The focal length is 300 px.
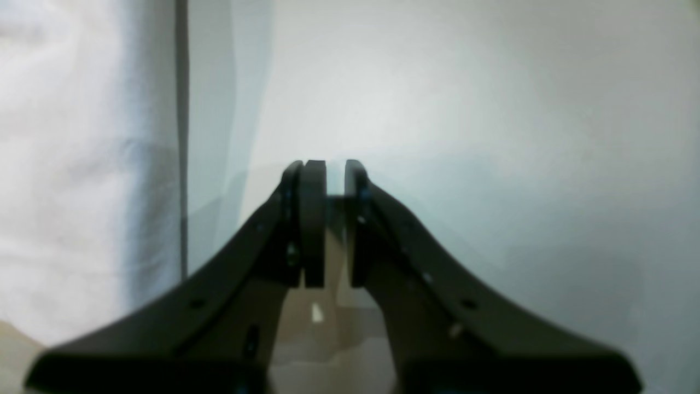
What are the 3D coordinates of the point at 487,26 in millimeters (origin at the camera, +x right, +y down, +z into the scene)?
(48, -60, 105)

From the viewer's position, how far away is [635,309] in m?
0.12

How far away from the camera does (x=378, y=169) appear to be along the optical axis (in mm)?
112

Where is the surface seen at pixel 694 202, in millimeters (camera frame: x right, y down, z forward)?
(129, 2, 110)

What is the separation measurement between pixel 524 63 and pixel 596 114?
0.106ft

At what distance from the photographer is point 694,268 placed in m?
0.11

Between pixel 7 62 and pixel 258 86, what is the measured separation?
9.0 cm

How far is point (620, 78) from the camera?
0.11 meters

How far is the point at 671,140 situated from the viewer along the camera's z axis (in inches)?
4.24

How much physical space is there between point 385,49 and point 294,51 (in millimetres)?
33

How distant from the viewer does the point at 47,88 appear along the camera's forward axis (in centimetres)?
10.3

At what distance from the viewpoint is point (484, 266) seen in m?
0.12

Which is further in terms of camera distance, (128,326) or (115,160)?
(115,160)

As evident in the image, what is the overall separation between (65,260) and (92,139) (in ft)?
0.15

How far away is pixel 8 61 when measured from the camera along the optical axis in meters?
0.10

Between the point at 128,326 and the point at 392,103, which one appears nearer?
the point at 128,326

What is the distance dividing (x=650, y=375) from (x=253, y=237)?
6.49 inches

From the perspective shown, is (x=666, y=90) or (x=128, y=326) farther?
(x=666, y=90)

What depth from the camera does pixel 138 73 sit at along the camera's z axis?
10.1 cm

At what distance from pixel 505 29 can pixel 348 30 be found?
55 millimetres

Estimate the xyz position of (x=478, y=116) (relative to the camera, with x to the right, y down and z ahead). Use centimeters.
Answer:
(4.6, -2.9, 10.8)
